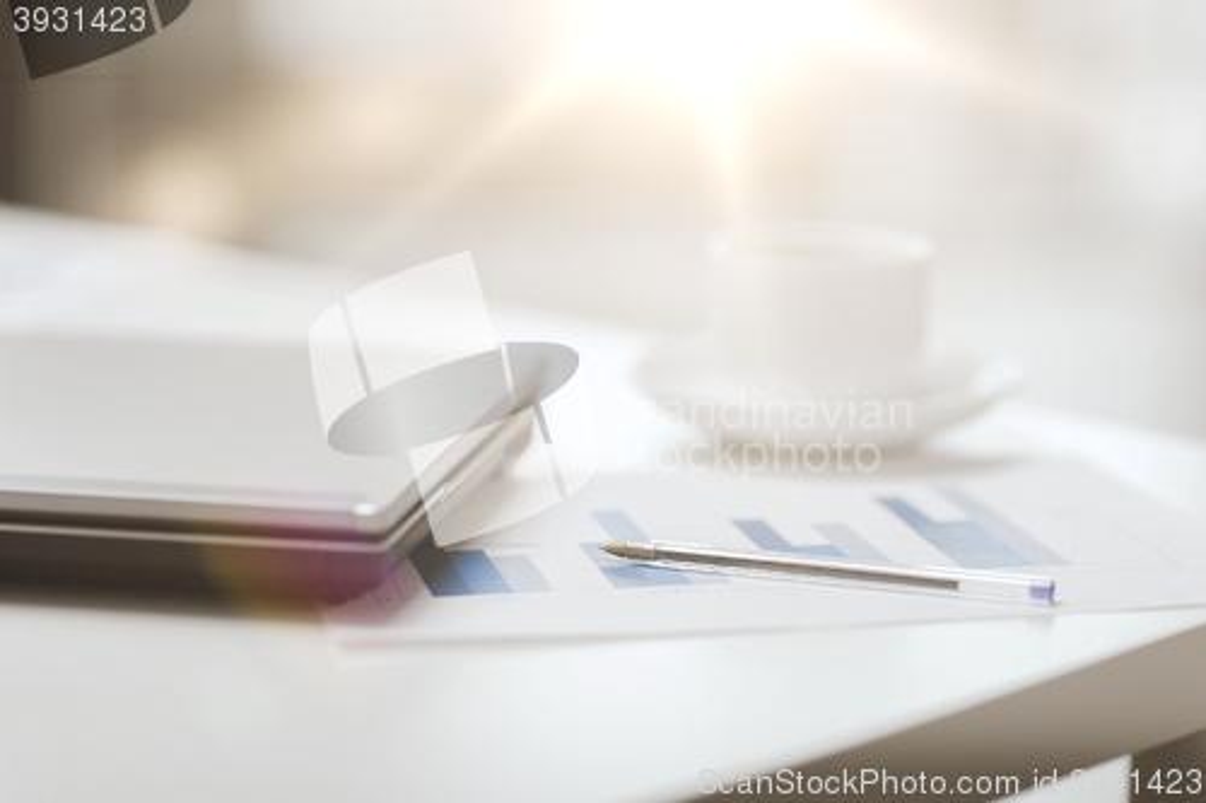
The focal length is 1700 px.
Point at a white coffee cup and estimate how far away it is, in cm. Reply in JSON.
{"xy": [821, 305], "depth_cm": 66.4}
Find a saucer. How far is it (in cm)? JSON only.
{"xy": [826, 401], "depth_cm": 67.3}
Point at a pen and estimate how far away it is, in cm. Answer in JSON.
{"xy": [838, 570], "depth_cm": 51.9}
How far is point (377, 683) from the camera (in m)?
0.465
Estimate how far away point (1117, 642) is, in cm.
47.9
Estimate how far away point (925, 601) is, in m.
0.508
